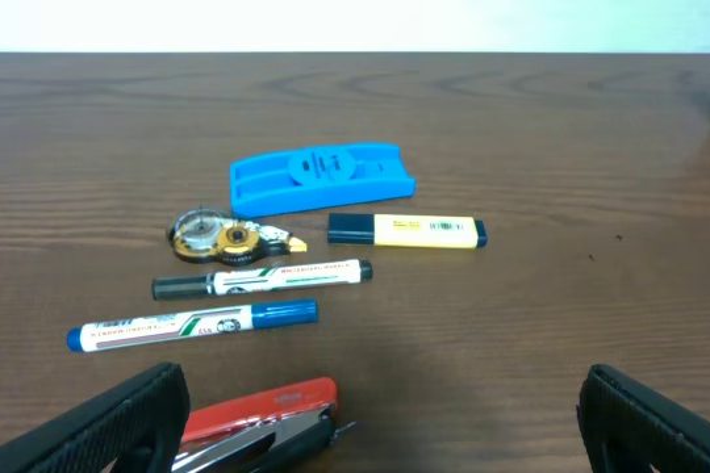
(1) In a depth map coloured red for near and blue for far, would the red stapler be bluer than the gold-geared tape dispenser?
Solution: no
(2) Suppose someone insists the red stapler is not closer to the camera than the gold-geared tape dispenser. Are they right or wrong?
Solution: wrong
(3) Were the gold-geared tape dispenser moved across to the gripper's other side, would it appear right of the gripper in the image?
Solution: yes
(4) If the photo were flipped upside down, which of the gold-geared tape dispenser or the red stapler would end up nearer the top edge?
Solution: the red stapler
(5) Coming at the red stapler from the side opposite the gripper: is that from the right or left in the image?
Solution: left
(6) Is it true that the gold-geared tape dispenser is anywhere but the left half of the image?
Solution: no
